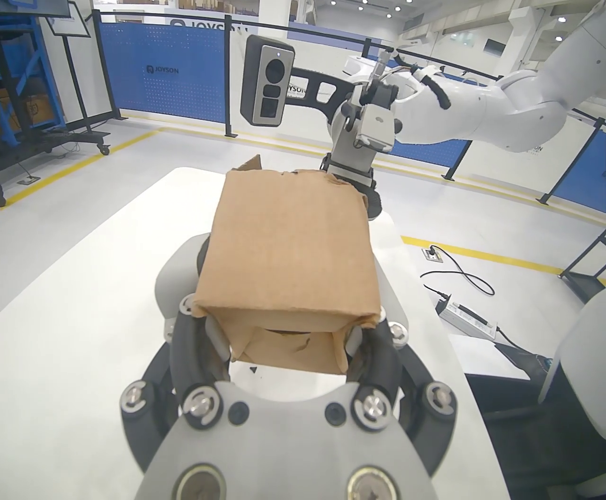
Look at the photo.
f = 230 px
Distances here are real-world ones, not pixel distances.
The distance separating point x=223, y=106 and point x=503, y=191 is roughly 3.72 m.
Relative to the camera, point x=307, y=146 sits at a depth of 2.88 m.
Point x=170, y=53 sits 2.33 m from the camera.
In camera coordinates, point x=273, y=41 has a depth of 0.17 m.
